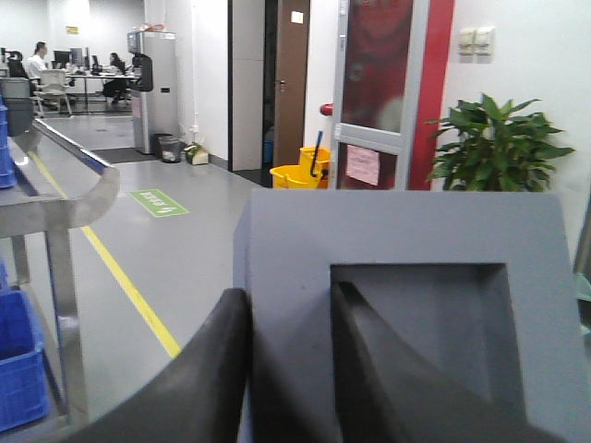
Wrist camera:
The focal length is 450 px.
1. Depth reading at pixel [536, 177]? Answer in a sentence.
The depth is 6.9 ft.
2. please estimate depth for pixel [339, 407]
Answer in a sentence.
The depth is 0.4 ft.
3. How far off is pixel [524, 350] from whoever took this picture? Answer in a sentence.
It's 0.4 ft away.
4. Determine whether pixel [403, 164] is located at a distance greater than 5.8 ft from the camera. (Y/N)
Y.
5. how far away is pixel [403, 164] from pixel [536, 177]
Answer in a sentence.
The distance is about 2.3 ft.
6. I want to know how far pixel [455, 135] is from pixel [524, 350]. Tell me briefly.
Roughly 8.2 ft in a straight line.
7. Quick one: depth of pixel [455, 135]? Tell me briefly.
Looks like 8.1 ft.
